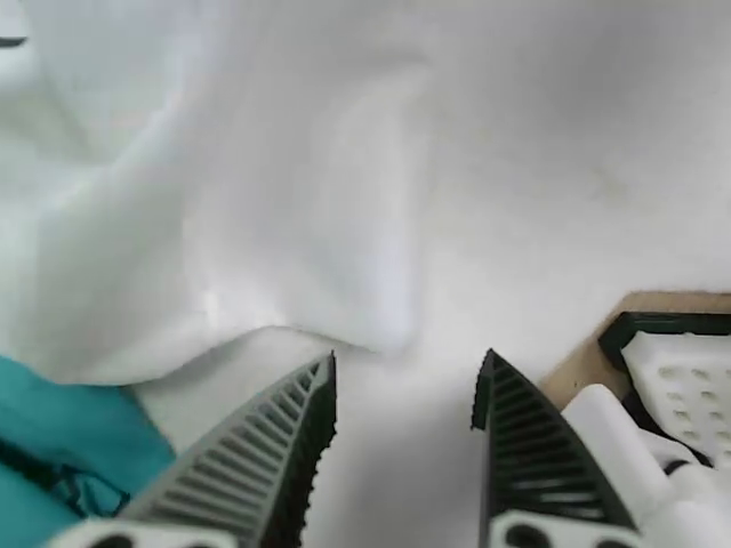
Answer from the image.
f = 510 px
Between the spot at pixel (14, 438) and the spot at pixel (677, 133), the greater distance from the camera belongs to the spot at pixel (14, 438).
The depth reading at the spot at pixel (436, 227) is 0.16 m.
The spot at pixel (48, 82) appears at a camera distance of 0.15 m.
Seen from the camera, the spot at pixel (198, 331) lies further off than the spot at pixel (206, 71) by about 0.03 m.
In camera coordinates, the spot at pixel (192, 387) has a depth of 0.19 m.
